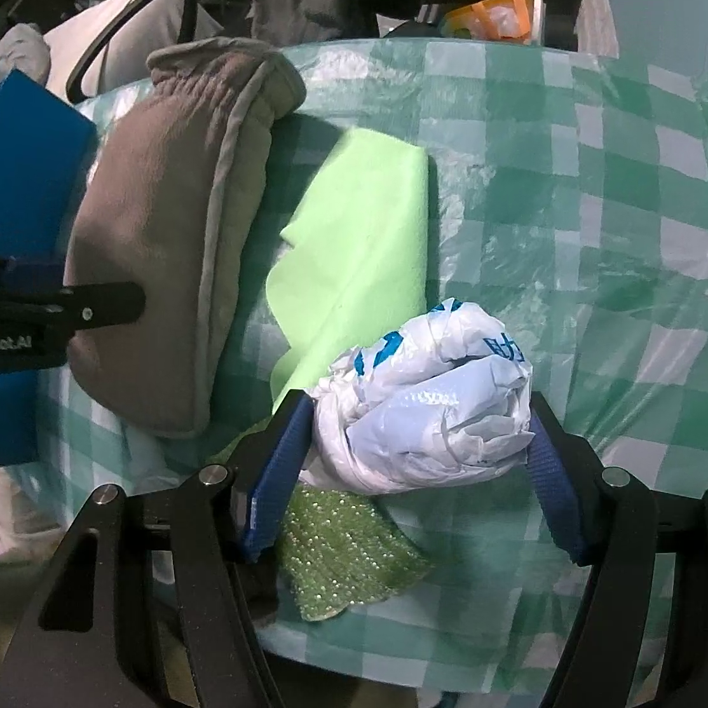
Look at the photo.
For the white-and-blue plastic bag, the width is 0.062 m.
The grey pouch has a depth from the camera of 0.147 m.
